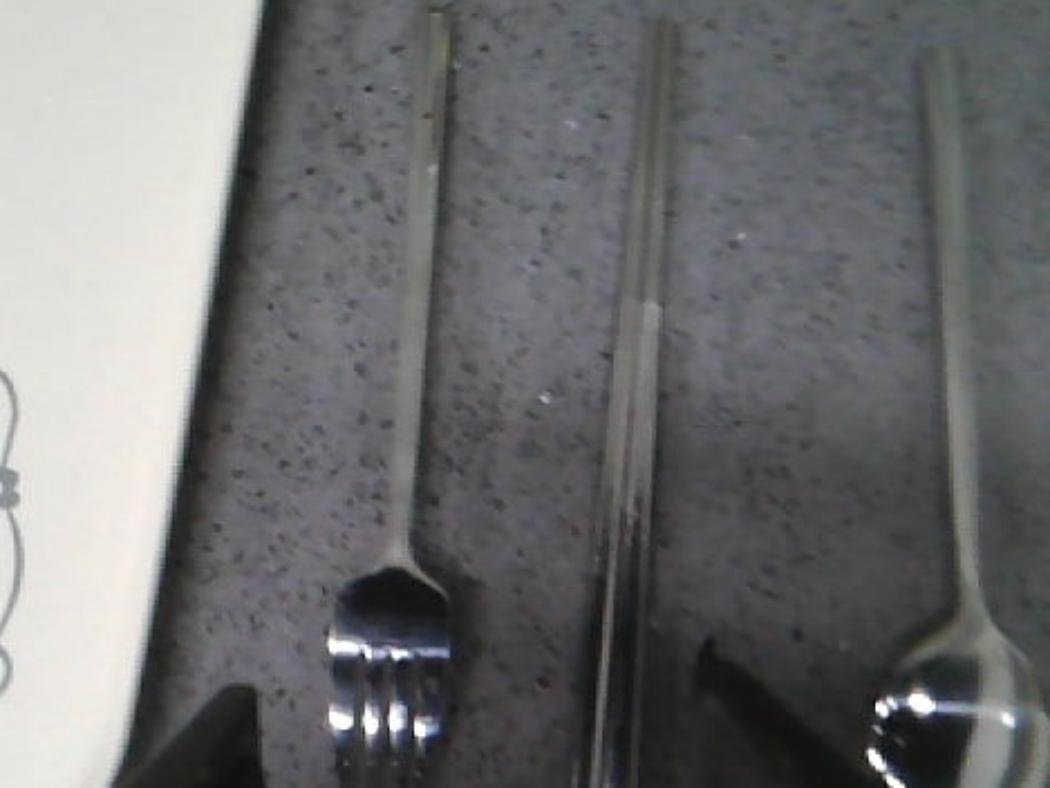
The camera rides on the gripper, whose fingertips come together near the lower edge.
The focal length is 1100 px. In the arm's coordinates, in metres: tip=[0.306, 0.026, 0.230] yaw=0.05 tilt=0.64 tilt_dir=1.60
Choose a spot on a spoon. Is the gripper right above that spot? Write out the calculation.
Spoon: pixel (959, 742)
Spot straight below the gripper: (476, 761)
Gap right in the picture ~ 0.099 m
Gap up in the picture ~ 0.002 m
Picture right, in the arm's axes = (cos(yaw), sin(yaw)) = (cos(0.05), sin(0.05)) = (0.999, 0.050)
Picture up, in the arm's axes = (-sin(yaw), cos(yaw)) = (-0.050, 0.999)
Move = gap right * picture right + gap up * picture up = 0.099 * (0.999, 0.050) + 0.002 * (-0.050, 0.999) = (0.099, 0.007) m
New position = tip + move = (0.306, 0.026) + (0.099, 0.007) = (0.405, 0.033) m
Length of the move = sqrt(0.099**2 + 0.007**2) = 0.099 m
Lined up (within 0.02 m)? 0.099 >= 0.02, so no
